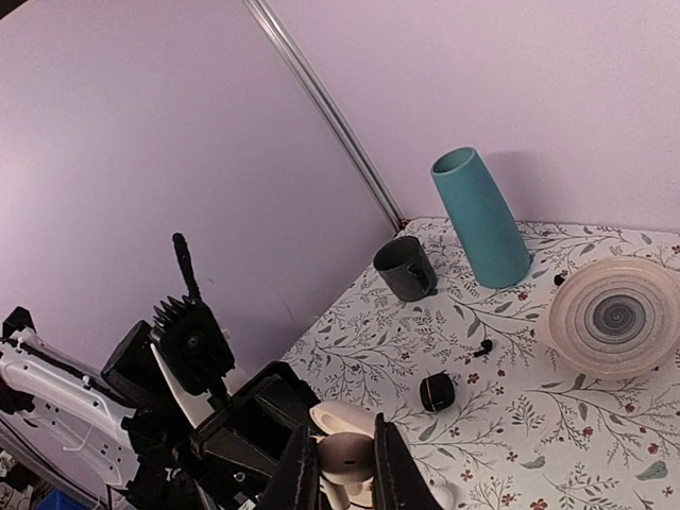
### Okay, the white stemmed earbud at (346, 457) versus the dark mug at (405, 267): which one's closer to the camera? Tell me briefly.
The white stemmed earbud sits closer.

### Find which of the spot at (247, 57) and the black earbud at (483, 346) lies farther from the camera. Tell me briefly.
The spot at (247, 57), it's more distant.

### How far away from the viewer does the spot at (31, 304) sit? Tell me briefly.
The camera is 50.3 centimetres from the spot at (31, 304).

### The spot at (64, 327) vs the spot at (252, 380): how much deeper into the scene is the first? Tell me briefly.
31.2 centimetres.

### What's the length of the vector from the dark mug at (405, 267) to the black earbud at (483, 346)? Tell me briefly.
~18.6 centimetres

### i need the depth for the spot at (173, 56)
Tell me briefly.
60.4 centimetres, roughly.

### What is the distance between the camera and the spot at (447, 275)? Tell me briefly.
About 63.6 centimetres from the camera.

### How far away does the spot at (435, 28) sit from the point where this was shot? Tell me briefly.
Looks like 47.6 centimetres.

